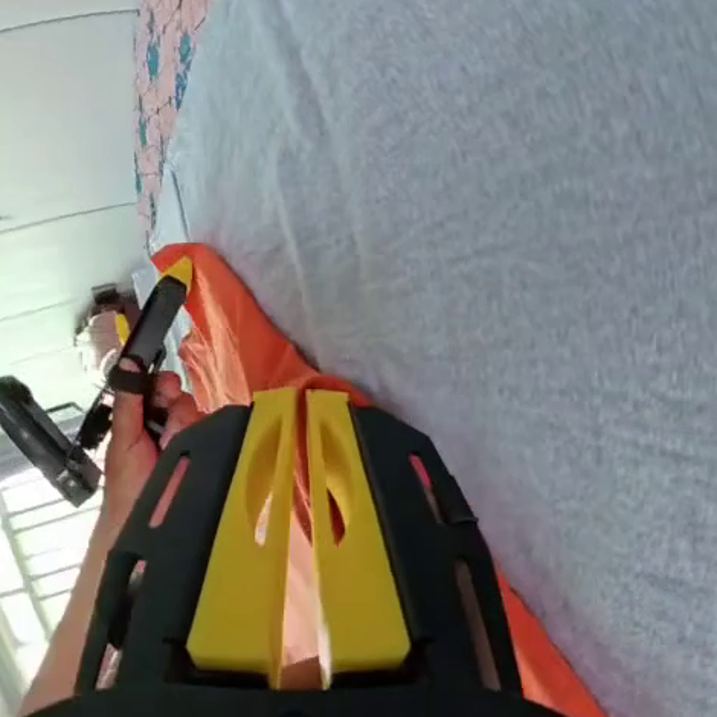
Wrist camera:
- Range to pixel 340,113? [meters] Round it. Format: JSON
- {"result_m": 0.12}
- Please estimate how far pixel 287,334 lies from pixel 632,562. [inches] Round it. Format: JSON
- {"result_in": 6}
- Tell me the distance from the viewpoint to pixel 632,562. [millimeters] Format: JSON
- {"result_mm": 67}
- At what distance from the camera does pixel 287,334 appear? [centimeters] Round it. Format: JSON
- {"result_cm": 19}
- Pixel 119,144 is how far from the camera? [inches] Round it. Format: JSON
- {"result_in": 24}
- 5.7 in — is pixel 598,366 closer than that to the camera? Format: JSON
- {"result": true}
